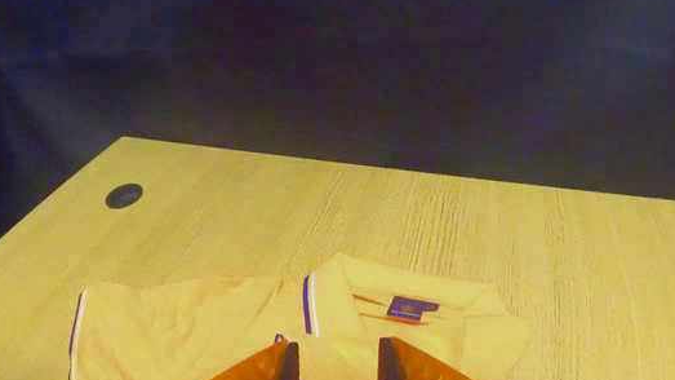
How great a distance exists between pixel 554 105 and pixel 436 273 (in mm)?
254

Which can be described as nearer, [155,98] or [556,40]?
[556,40]

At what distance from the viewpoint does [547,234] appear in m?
0.403

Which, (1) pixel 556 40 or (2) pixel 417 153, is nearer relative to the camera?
(1) pixel 556 40

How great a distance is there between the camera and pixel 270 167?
0.547 meters

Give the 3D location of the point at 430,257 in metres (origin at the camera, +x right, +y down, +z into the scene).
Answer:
(0.090, 0.075, 0.389)

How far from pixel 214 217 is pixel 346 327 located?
0.741 ft

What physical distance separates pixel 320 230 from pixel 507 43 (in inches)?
11.95

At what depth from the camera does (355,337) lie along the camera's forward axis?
29.7cm

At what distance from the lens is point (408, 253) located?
395mm

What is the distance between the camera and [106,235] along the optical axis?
0.429 metres

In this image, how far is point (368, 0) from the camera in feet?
1.324

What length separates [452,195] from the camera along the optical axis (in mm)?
472

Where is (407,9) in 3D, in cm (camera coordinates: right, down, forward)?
(7.5, -21.7, 39.9)

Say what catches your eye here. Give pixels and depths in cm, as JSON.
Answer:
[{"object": "pale yellow polo shirt", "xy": [182, 336], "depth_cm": 31.2}, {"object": "wooden table", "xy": [647, 304], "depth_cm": 31.0}]

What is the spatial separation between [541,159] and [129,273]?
0.494 m

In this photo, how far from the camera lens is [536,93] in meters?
0.417

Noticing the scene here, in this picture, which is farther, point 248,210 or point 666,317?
point 248,210
